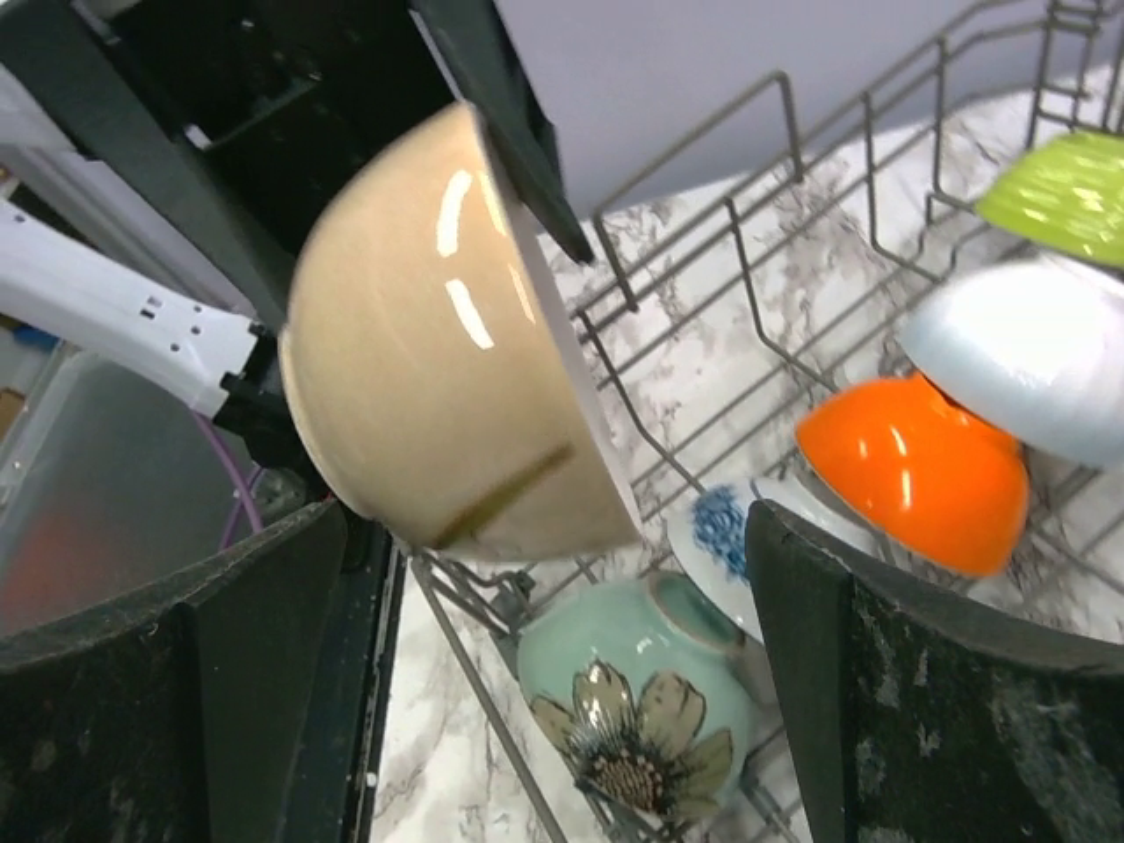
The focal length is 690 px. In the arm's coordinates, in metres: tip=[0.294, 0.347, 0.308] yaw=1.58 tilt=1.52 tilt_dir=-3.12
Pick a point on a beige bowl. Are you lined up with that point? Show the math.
Beige bowl: pixel (439, 385)
Spot straight below the gripper: (540, 516)
Offset right in the image ≈ -0.006 m
Offset up in the image ≈ 0.008 m
Image right, in the arm's axes = (cos(yaw), sin(yaw)) = (cos(1.58), sin(1.58)) = (-0.009, 1.000)
Image up, in the arm's axes = (-sin(yaw), cos(yaw)) = (-1.000, -0.009)
Move = offset right × image right + offset up × image up = -0.006 × (-0.009, 1.000) + 0.008 × (-1.000, -0.009) = (-0.008, -0.006) m
Goal = tip + move = (0.294, 0.347) + (-0.008, -0.006) = (0.286, 0.341) m
Length of the move = √((-0.008)² + (-0.006)²) = 0.010 m
Lined up (within 0.02 m)? 0.010 < 0.02, so yes
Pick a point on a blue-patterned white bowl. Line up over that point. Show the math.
Blue-patterned white bowl: pixel (708, 531)
Spot straight below the gripper: (540, 516)
Offset right in the image ≈ 0.020 m
Offset up in the image ≈ 0.078 m (measured in the arm's xy plane; from this camera angle, the point appears below the landing spot)
Image right, in the arm's axes = (cos(yaw), sin(yaw)) = (cos(1.58), sin(1.58)) = (-0.009, 1.000)
Image up, in the arm's axes = (-sin(yaw), cos(yaw)) = (-1.000, -0.009)
Move = offset right × image right + offset up × image up = 0.020 × (-0.009, 1.000) + 0.078 × (-1.000, -0.009) = (-0.078, 0.019) m
Goal = tip + move = (0.294, 0.347) + (-0.078, 0.019) = (0.216, 0.366) m
Length of the move = √((-0.078)² + 0.019²) = 0.080 m
Lined up already (within 0.02 m)? 0.080 ≥ 0.02, so no
